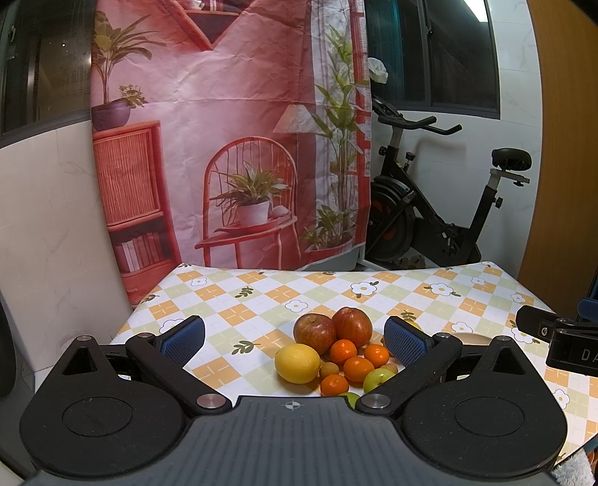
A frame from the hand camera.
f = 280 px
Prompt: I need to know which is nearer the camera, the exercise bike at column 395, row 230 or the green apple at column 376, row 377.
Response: green apple

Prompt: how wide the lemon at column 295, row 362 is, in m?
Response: 0.060

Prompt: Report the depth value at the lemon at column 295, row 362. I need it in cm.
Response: 34.4

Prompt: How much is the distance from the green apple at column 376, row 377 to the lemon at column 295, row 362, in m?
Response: 0.106

